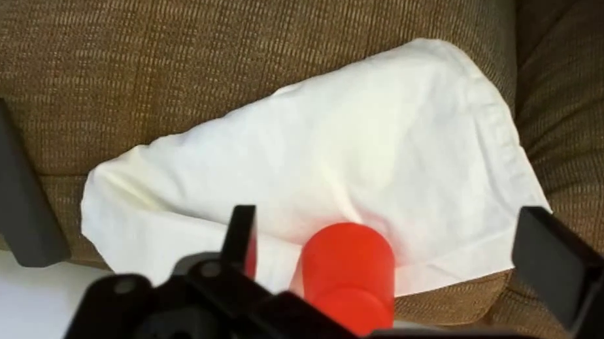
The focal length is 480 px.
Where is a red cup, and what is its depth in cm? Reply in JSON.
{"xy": [348, 262], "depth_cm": 34.3}
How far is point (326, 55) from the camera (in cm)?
37.7
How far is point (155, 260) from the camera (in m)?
0.372
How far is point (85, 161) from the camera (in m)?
0.391
